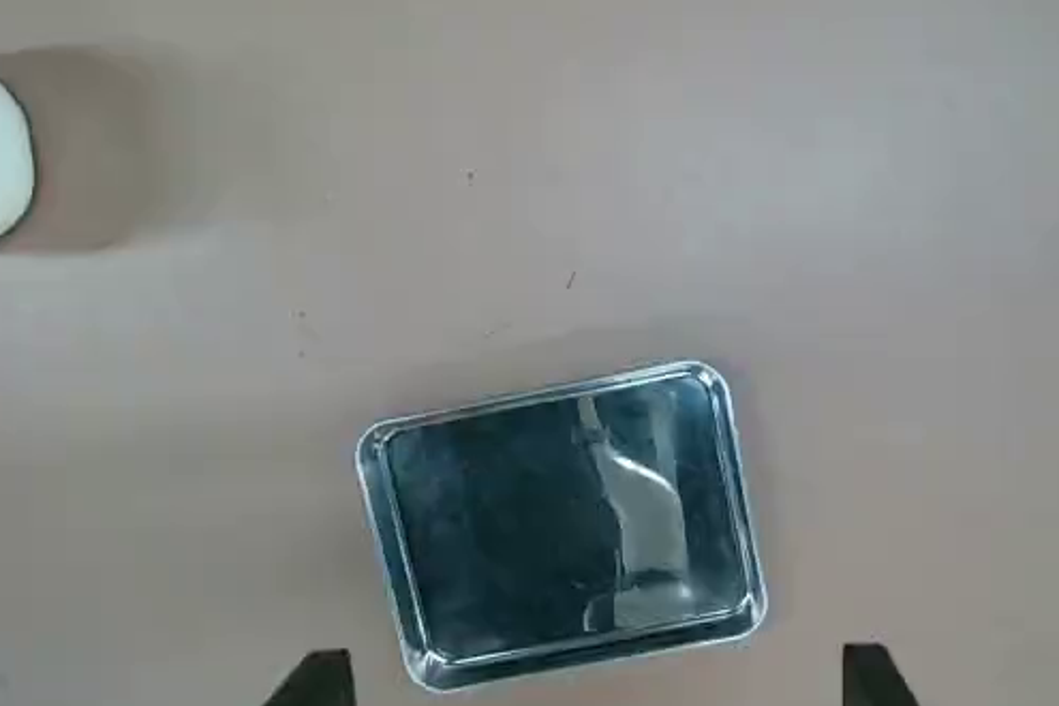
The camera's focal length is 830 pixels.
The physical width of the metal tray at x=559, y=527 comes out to 268 millimeters.
